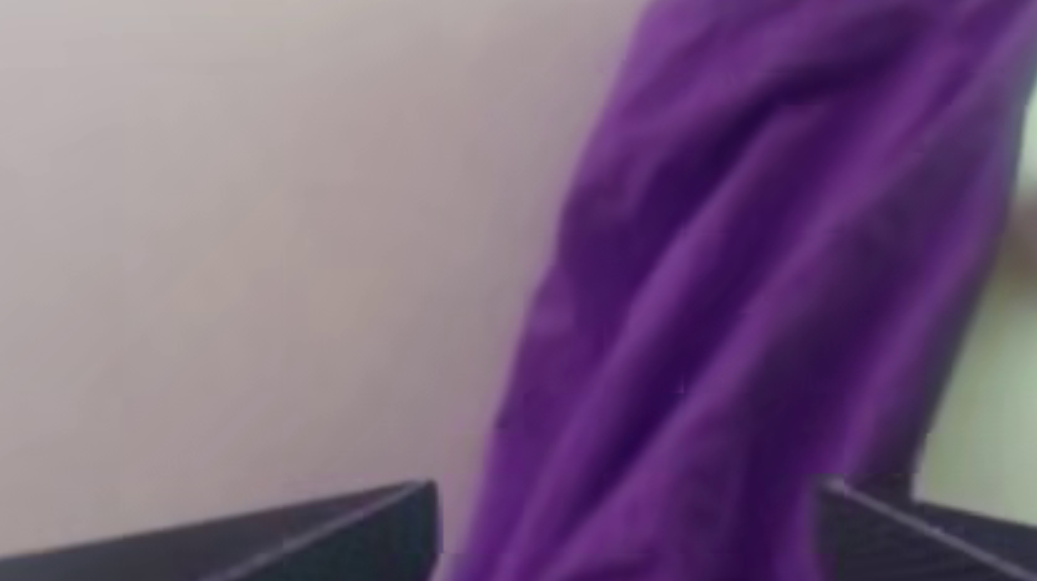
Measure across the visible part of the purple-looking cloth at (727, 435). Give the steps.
Real size ≈ 15.0 cm
Endpoints: (509, 380), (890, 477)
Size in the image = √((890 − 509)² + (477 − 380)²) = 393 px
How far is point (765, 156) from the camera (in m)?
0.347
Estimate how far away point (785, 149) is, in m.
0.349
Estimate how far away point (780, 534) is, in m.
0.298
